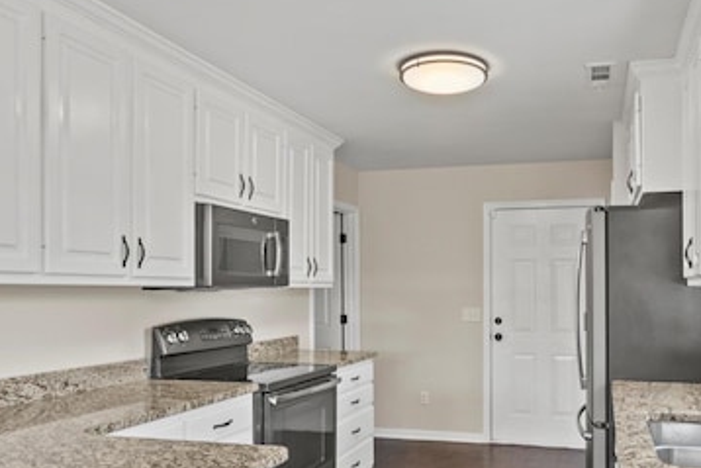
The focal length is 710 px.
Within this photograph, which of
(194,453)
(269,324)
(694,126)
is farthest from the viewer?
(269,324)

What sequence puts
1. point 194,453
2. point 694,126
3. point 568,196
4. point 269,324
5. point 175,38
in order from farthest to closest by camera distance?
point 568,196 → point 269,324 → point 175,38 → point 694,126 → point 194,453

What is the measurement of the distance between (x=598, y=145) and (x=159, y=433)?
384cm

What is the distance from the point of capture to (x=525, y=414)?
5613 mm

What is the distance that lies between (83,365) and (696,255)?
2.46 m

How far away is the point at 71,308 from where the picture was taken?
2.96 meters

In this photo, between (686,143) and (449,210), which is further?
(449,210)

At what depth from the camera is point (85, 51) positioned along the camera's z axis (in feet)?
8.85

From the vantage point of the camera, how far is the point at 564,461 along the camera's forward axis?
5048 millimetres

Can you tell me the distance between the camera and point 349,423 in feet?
13.9

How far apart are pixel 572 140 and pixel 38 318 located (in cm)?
359

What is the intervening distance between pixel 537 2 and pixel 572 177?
3263 millimetres

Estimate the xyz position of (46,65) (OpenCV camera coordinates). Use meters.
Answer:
(-1.02, -0.56, 2.51)

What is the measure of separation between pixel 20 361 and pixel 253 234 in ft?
4.50

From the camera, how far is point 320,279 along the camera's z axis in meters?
4.65

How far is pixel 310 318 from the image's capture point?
16.9ft

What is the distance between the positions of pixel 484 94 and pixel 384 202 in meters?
2.39

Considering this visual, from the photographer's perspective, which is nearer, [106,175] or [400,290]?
[106,175]

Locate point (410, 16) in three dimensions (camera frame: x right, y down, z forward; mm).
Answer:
(233, -823, 2767)

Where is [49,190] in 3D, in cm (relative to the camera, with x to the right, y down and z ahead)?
(-102, -14, 248)

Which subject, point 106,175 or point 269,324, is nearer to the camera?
point 106,175

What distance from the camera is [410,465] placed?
502 cm

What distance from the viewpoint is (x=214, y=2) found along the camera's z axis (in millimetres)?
2701
